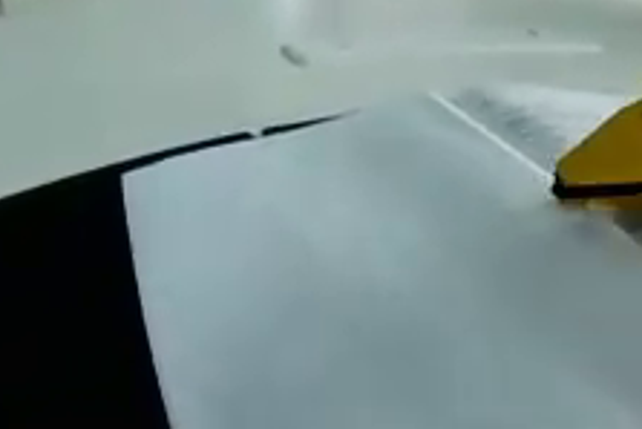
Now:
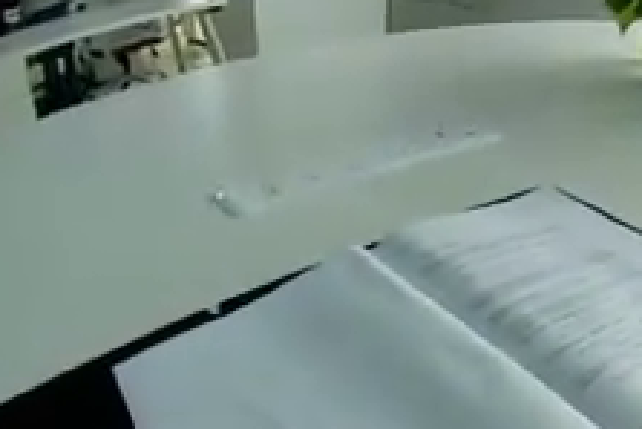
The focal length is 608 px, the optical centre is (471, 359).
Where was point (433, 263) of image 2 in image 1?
[519, 119]
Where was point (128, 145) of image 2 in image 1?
[197, 6]
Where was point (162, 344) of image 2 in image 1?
[185, 156]
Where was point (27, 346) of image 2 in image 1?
[36, 156]
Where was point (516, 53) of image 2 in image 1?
out of view
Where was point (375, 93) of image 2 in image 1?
out of view
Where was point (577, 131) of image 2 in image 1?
out of view
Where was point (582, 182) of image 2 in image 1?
out of view
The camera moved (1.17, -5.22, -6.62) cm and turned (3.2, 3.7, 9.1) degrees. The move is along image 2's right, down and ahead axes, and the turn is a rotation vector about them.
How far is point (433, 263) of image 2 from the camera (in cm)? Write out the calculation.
Match in image 1: (519, 119)
Lens distortion: too large to triangulate
Estimated depth ~ 38.7 cm
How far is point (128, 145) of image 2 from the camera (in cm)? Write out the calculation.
Match in image 1: (197, 6)
Lens distortion: too large to triangulate
Estimated depth ~ 60.8 cm
